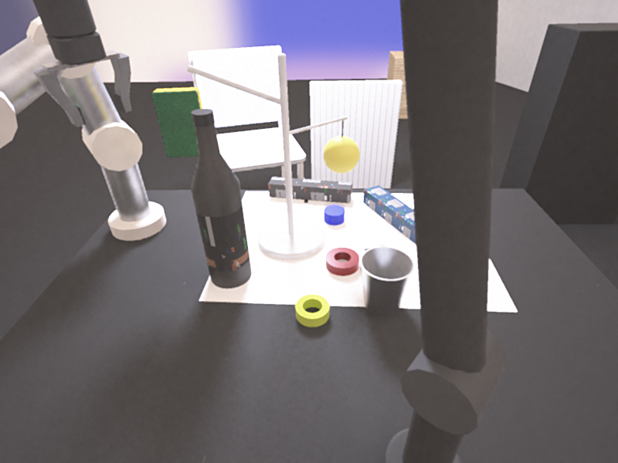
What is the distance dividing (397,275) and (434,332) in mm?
360

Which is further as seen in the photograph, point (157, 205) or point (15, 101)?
point (157, 205)

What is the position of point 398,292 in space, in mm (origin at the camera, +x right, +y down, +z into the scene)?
(136, 92, 568)

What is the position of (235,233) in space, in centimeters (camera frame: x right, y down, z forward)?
(-12.0, 0.3, 61.0)

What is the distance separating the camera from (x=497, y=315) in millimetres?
601

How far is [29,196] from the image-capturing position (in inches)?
93.61

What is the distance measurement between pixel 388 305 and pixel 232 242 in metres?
0.270

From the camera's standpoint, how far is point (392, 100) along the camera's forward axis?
2.062 metres

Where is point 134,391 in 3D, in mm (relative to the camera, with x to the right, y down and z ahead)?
(-234, 215, 504)

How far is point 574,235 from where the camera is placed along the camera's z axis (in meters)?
1.912

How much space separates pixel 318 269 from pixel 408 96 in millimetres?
518

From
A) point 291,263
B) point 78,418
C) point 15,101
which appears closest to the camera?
point 78,418

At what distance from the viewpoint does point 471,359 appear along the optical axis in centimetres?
26.7

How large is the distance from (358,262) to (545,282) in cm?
33.1

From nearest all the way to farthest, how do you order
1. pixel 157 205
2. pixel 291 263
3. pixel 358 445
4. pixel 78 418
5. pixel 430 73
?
pixel 430 73 → pixel 358 445 → pixel 78 418 → pixel 291 263 → pixel 157 205

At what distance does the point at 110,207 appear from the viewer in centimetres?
224.5

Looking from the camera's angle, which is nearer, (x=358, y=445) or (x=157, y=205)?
(x=358, y=445)

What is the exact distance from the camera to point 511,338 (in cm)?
56.4

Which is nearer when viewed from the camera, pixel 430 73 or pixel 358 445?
pixel 430 73

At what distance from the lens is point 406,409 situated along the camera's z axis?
0.476 metres

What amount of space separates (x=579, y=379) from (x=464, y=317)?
15.43 inches

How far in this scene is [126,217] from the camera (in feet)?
2.572

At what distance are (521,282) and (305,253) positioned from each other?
1.280ft
